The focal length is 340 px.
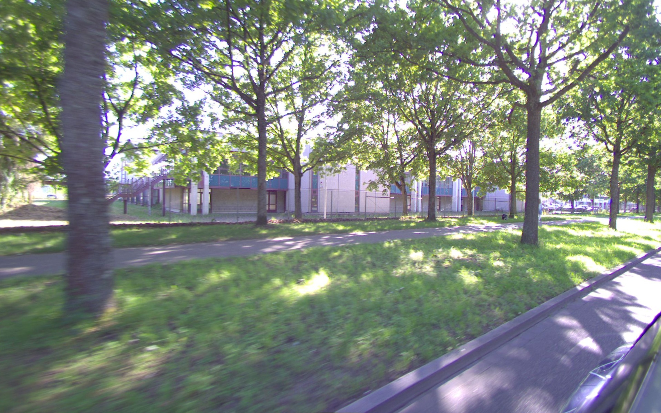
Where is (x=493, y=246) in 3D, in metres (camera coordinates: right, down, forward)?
(5.09, 1.28, 10.38)

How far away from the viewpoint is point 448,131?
23.5m

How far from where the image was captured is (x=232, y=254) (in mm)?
7422

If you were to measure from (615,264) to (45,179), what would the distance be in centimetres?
1817

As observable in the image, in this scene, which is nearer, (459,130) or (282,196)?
(459,130)

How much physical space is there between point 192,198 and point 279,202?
11.3m

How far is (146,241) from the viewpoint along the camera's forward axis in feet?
29.0

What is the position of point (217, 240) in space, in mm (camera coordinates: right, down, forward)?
(-3137, 1048, 9883)

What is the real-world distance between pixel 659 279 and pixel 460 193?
54266mm

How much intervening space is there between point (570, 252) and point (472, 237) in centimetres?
318

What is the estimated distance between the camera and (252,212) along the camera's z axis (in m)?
38.4

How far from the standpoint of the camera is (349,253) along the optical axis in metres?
8.09

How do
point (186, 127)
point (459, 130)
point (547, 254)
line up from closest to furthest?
1. point (547, 254)
2. point (186, 127)
3. point (459, 130)

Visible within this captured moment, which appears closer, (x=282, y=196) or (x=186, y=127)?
(x=186, y=127)

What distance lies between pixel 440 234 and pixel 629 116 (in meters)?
15.6

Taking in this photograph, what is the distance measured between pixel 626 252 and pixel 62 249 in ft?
47.1

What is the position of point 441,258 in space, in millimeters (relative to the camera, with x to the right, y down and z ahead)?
(2796, 1308, 8285)

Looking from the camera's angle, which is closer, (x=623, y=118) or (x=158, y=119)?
(x=158, y=119)

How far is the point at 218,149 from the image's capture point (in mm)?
18843

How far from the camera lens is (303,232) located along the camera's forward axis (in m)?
12.0

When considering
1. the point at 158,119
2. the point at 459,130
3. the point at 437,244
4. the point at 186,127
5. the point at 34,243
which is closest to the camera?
the point at 34,243

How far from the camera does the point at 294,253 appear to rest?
7741mm

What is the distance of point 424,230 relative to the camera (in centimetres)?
1451
